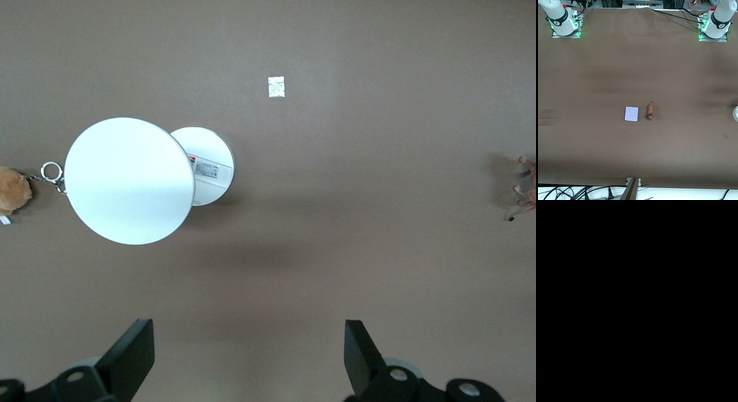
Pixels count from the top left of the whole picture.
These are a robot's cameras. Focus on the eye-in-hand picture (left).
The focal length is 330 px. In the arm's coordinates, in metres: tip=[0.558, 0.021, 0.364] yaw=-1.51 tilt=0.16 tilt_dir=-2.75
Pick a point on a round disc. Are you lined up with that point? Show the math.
Round disc: pixel (127, 180)
Going straight down, the gripper lands at: (252, 189)
Gap right in the image: about -0.111 m
Gap up in the image: about 0.054 m
Image right, in the arm's axes = (cos(yaw), sin(yaw)) = (cos(-1.51), sin(-1.51)) = (0.061, -0.998)
Image up, in the arm's axes = (-sin(yaw), cos(yaw)) = (0.998, 0.061)
Move = gap right * image right + gap up * image up = -0.111 * (0.061, -0.998) + 0.054 * (0.998, 0.061) = (0.047, 0.114) m
Goal = tip + move = (0.558, 0.021) + (0.047, 0.114) = (0.605, 0.135) m
Distance to move = sqrt(0.047^2 + 0.114^2) = 0.123 m
Lined up (within 0.02 m)? 0.123 >= 0.02, so no
